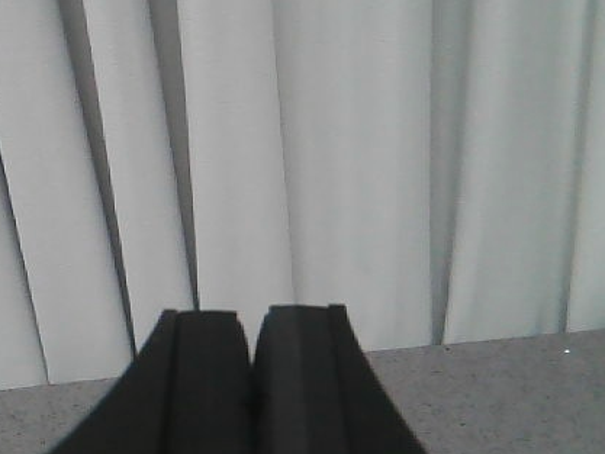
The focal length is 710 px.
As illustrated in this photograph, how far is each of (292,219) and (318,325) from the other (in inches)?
22.43

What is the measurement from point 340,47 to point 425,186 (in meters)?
0.150

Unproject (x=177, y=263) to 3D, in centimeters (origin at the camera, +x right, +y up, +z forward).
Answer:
(-11.3, -3.3, 64.4)

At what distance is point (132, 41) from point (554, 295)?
18.63 inches

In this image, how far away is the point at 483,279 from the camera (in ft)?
2.306

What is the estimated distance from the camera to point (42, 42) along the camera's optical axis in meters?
0.548

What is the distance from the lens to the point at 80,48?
56.6 cm

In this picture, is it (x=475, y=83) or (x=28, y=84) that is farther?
(x=475, y=83)

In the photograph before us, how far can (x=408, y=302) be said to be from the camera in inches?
27.64

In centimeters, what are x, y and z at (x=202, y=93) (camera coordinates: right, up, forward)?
(-8.2, 10.9, 57.9)

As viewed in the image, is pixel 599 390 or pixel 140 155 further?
pixel 599 390

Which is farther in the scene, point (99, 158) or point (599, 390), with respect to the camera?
point (599, 390)

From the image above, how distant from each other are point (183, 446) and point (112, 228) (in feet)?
1.889

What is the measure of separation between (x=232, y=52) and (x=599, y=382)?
1.414 ft

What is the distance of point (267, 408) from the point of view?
0.087 metres

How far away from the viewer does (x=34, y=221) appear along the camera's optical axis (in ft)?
1.973

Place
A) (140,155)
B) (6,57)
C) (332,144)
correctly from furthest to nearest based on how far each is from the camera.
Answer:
(332,144) > (140,155) > (6,57)

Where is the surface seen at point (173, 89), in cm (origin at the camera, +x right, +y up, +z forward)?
(-10.9, 11.6, 59.2)

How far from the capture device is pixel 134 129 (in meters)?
0.583

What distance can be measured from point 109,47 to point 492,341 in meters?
0.457

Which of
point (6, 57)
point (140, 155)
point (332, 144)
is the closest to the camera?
point (6, 57)

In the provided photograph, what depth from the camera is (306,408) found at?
87 millimetres

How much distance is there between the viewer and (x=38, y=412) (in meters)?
0.639
